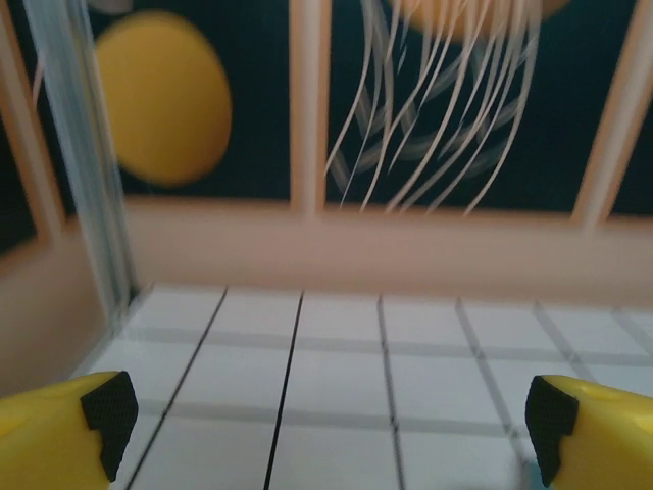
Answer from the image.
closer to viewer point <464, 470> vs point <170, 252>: point <464, 470>
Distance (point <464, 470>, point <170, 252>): 16.4 inches
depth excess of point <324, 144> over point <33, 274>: 3.2 inches
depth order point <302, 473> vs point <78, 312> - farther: point <78, 312>
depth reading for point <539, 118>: 17.7 inches
